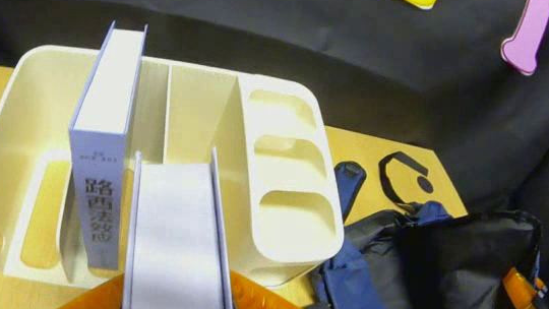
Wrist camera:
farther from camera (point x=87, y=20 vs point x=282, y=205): point x=87, y=20
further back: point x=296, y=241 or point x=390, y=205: point x=390, y=205
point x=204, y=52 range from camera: 50 centimetres
